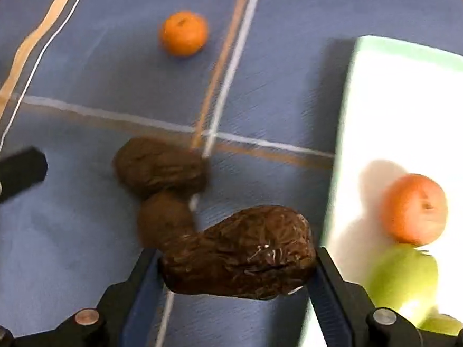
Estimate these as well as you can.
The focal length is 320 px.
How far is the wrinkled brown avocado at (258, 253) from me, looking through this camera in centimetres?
approx. 9.7 centimeters
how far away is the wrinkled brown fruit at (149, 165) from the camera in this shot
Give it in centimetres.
approx. 17.7 centimeters
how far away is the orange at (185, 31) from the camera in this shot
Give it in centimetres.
approx. 21.4 centimeters
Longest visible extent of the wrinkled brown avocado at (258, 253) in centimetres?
approx. 5.1 centimeters
